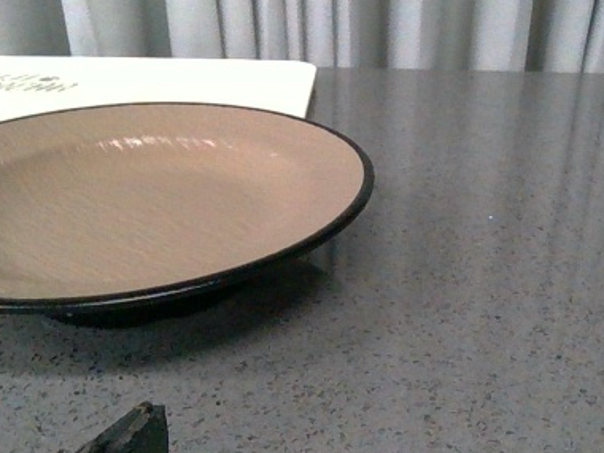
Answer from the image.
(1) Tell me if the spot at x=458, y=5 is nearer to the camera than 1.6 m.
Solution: yep
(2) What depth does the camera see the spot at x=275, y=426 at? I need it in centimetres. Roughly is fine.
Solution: 21 cm.
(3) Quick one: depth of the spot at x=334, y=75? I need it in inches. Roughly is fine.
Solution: Roughly 27 in.
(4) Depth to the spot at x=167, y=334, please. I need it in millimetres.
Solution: Depth: 266 mm.
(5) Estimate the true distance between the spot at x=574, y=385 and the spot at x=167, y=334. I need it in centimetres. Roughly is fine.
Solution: Roughly 16 cm in a straight line.
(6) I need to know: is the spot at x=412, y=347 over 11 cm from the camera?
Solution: yep
